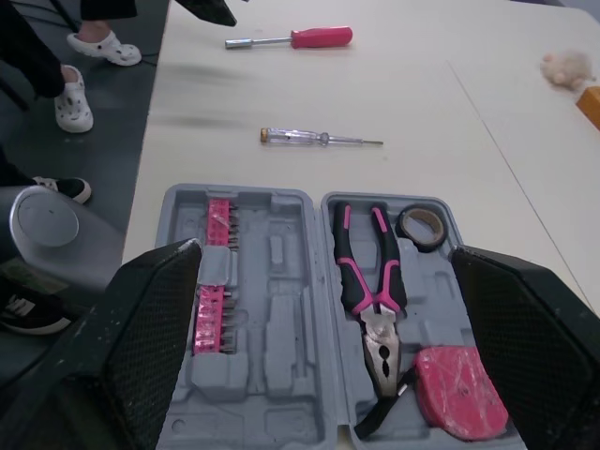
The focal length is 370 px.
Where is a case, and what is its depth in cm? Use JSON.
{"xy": [294, 382], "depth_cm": 23.1}
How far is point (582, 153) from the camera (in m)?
0.450
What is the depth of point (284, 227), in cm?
29.9
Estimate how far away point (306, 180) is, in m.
0.350
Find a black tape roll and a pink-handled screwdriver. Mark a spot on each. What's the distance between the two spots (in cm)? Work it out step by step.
Black tape roll: pixel (424, 213), depth: about 32.7 cm
Pink-handled screwdriver: pixel (334, 37), depth: about 48.4 cm
Difference across the image: about 25.0 cm
Depth difference = 48.4 - 32.7 = 15.7 cm
Distance = sqrt(difference across the image^2 + depth difference^2) = sqrt(25.0^2 + 15.7^2) = 29.5 cm
